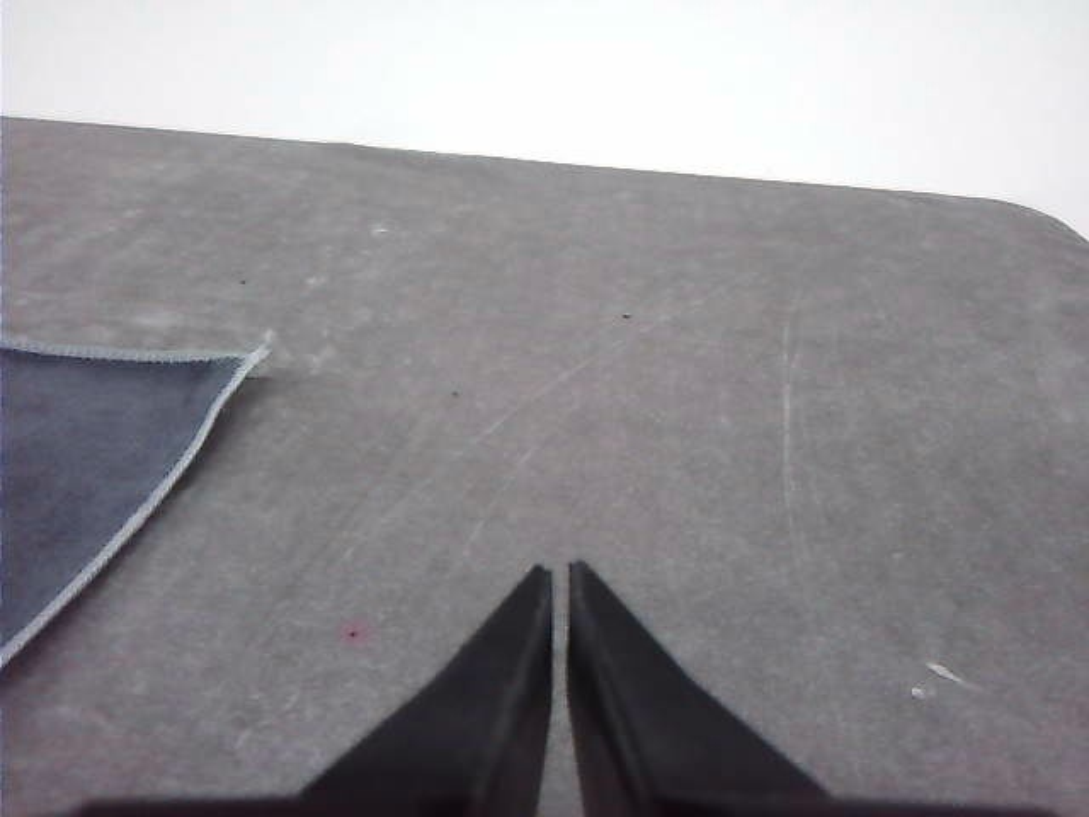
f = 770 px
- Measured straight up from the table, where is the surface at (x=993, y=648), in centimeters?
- Measured up from the table, the surface at (x=993, y=648) is at 0.0 cm.
